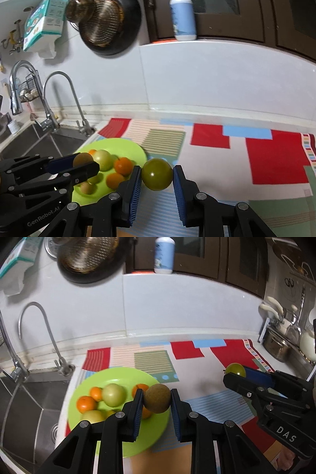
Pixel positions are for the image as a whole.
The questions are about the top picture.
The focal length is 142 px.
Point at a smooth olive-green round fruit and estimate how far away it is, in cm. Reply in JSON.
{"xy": [156, 173], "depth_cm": 10.7}
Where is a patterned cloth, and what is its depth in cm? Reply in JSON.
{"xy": [270, 156], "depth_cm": 26.3}
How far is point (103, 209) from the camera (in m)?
0.06
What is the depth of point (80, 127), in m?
0.45
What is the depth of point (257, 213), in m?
0.17
